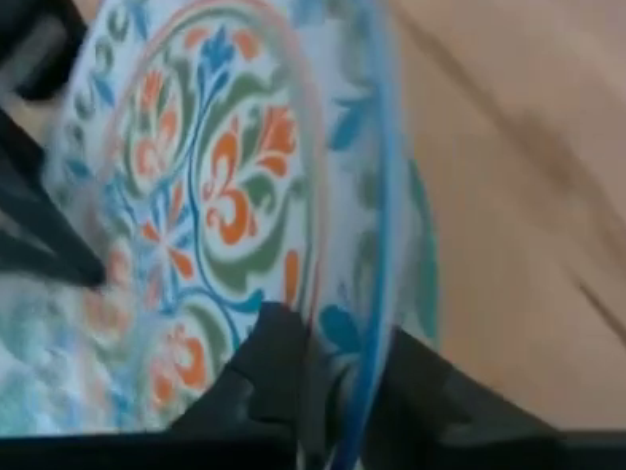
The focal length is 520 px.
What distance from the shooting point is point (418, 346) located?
3.33 inches

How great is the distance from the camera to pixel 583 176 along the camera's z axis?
0.490 feet

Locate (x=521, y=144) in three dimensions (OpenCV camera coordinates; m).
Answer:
(0.063, -0.028, 0.159)

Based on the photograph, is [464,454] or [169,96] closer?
[464,454]

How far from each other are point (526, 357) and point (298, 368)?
0.297ft

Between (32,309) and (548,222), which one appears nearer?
(548,222)

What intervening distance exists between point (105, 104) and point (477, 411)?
0.512 ft

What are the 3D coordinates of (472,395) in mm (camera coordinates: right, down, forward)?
(21, 21, 68)

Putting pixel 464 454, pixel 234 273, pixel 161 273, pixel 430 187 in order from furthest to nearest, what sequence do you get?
pixel 430 187 → pixel 161 273 → pixel 234 273 → pixel 464 454

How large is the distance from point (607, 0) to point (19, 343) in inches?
8.83

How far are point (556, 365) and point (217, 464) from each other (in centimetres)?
12.8

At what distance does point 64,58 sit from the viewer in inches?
8.90

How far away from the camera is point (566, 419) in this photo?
0.135 metres

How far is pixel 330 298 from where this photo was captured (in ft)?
0.312

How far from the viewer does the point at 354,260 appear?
0.306 feet

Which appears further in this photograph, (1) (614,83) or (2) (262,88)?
(1) (614,83)

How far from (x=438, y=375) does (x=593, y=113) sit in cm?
11.5

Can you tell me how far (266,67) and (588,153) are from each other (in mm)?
95

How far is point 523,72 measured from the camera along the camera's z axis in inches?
6.50

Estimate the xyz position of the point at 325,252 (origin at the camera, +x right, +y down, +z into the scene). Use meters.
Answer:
(0.002, 0.003, 0.100)

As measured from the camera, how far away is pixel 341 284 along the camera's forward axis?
94 millimetres

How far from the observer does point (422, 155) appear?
6.76 inches

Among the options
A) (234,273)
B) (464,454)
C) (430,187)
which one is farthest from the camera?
(430,187)
